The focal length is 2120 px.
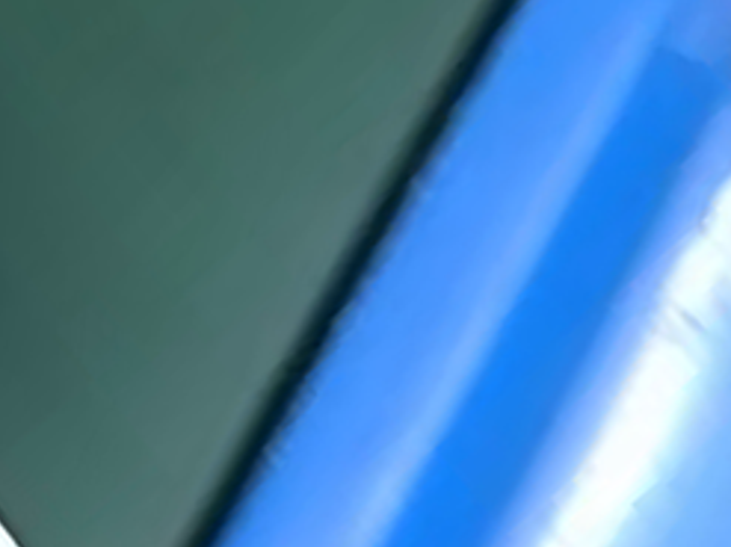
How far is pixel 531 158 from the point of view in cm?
22.6

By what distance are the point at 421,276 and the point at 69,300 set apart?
0.044m

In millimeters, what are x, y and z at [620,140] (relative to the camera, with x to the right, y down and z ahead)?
(28, -14, 236)

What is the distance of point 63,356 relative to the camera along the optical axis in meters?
0.232

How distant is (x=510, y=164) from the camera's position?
223 mm

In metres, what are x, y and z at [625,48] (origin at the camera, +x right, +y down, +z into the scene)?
(0.028, -0.024, 0.235)

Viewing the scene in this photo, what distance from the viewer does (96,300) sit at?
23.5 cm

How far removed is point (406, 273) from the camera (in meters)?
0.213

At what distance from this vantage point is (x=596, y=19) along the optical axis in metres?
0.231

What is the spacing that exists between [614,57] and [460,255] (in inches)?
1.24

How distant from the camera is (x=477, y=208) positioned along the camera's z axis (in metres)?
0.220

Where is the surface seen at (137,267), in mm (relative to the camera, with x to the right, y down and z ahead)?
(-26, -1, 237)

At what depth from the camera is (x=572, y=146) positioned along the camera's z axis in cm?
23.0

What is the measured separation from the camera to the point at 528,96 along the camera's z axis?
225 mm
